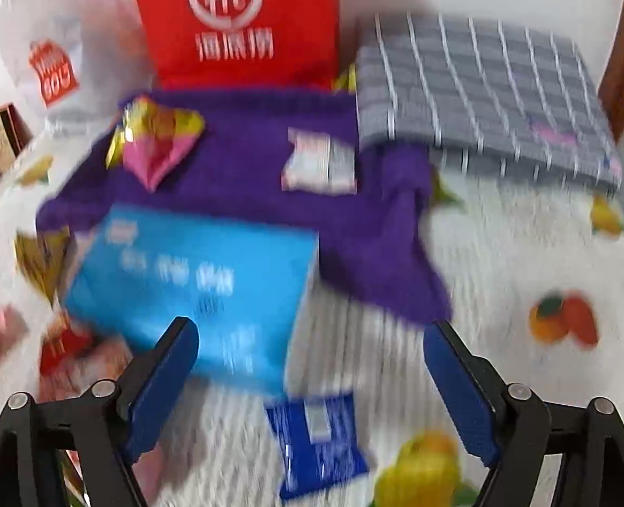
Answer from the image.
the camera and the spot at pixel (460,258) less than 0.1 m apart?
=> no
the camera and the spot at pixel (180,29) less than 0.6 m apart?
=> yes
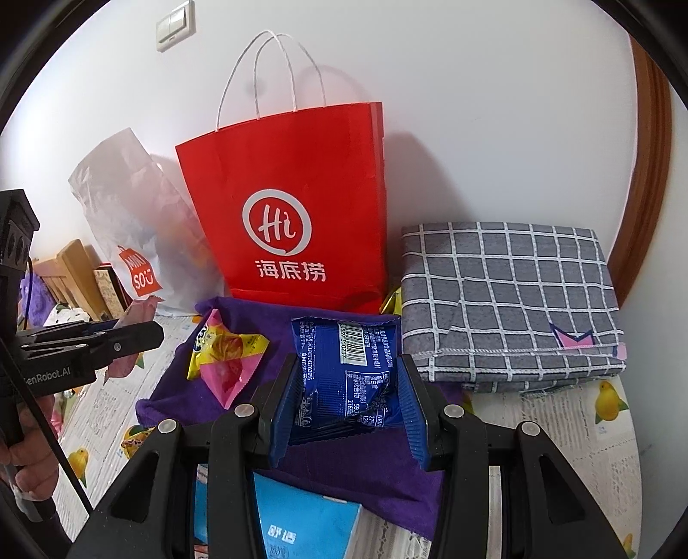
the camera and the spot at pixel (415,431) less than 0.032 m apart?
=> no
the camera and the spot at pixel (201,122) less than 0.8 m apart?
=> yes
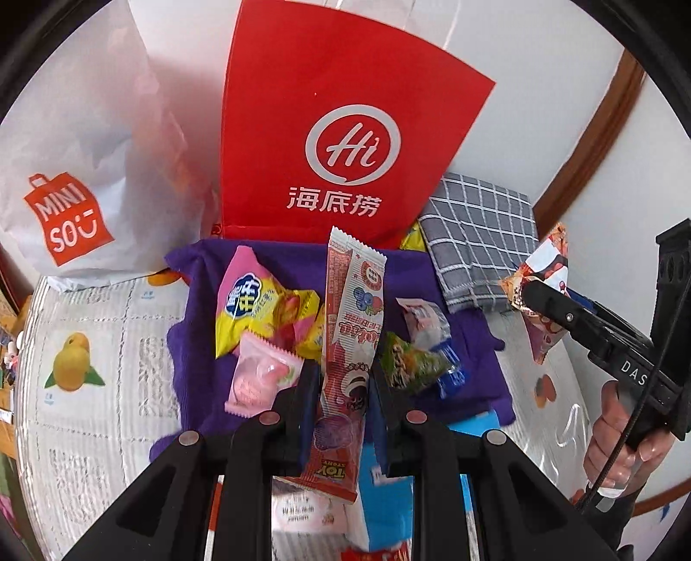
the camera and the spot at pixel (288,115) less than 0.4 m apart?
=> yes
the camera and the spot at pixel (458,231) less than 0.1 m apart?
=> no
